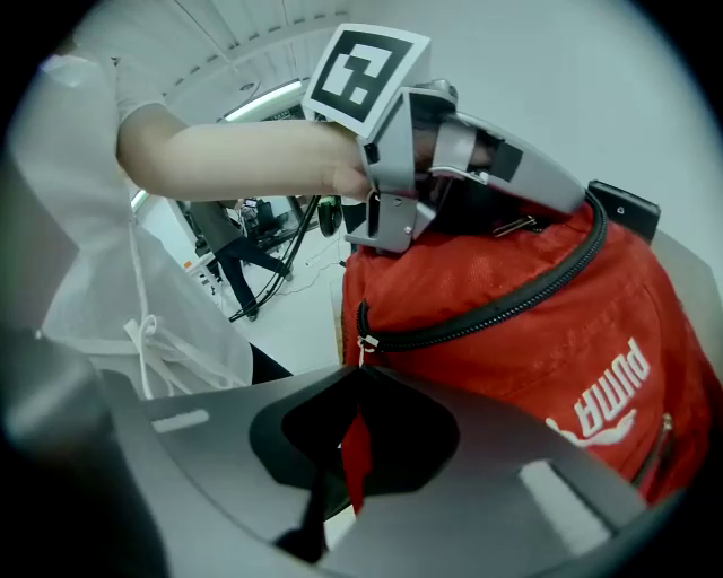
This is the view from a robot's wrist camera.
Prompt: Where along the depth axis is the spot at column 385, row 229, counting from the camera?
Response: 13.2 cm

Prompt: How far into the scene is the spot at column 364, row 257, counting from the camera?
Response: 15.5 cm

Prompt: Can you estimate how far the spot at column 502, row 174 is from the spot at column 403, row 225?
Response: 8.3 cm

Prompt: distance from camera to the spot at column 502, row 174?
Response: 8.7 cm

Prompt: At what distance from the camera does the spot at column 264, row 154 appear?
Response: 10.9 cm

